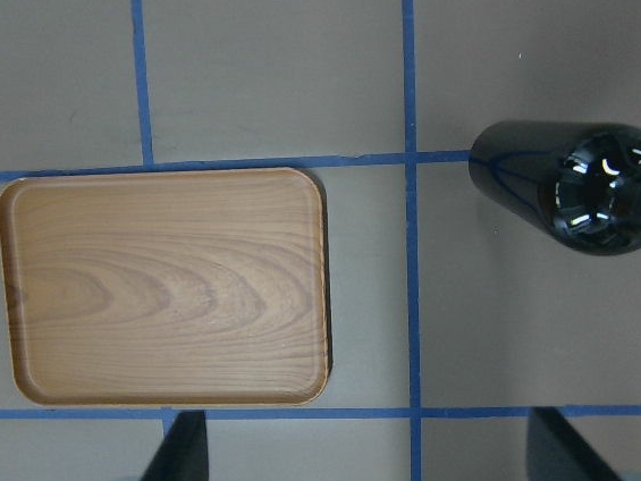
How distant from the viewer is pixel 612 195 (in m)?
0.262

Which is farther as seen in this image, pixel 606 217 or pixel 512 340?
pixel 512 340

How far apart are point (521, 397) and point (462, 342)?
0.077 meters

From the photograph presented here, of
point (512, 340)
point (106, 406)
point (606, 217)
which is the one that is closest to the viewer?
point (606, 217)

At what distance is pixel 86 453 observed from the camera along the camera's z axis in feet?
1.757

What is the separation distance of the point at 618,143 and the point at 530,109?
210 mm

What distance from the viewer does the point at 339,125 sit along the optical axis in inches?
18.69

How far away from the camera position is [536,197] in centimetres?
29.8

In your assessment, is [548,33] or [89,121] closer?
[548,33]

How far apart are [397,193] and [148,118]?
24.2 cm

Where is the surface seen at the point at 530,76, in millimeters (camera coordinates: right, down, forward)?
(184, -144, 457)

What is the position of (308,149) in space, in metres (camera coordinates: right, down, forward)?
(-0.011, -0.084, 0.480)

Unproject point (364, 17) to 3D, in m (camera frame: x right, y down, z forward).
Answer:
(0.039, -0.197, 0.461)

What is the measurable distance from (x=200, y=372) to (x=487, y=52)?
1.308ft

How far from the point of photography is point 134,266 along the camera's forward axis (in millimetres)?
504

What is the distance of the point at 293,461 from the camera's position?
52.0 centimetres

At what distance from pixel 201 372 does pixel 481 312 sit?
0.898 ft

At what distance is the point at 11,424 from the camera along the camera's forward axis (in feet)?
1.765

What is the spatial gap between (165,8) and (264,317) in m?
0.298

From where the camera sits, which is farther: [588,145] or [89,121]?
[89,121]

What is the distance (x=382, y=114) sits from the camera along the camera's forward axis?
471 mm

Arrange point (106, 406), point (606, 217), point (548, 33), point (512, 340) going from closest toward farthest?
1. point (606, 217)
2. point (548, 33)
3. point (512, 340)
4. point (106, 406)

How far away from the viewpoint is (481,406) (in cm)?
49.9
